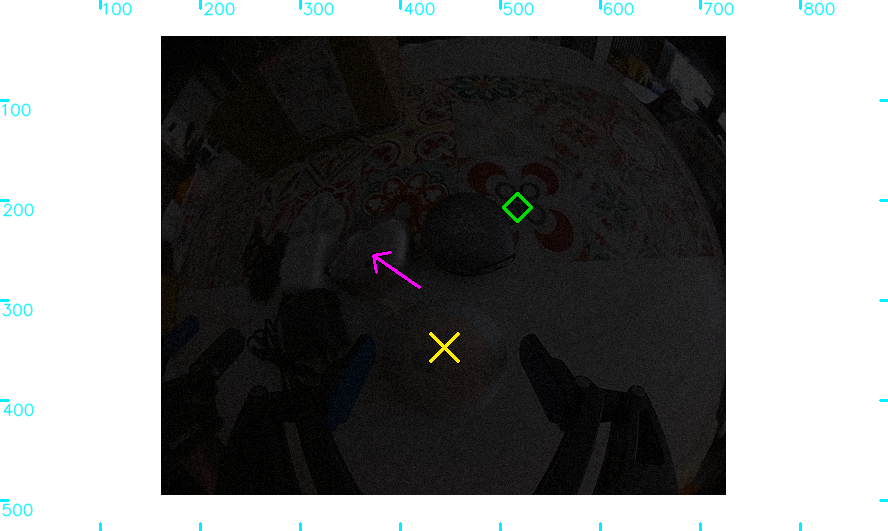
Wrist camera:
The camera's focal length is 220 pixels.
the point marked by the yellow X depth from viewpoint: 4.1 inches.
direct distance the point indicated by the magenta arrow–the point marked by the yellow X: 2.7 inches.
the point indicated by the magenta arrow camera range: 5.0 inches.
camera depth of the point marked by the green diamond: 6.0 inches.
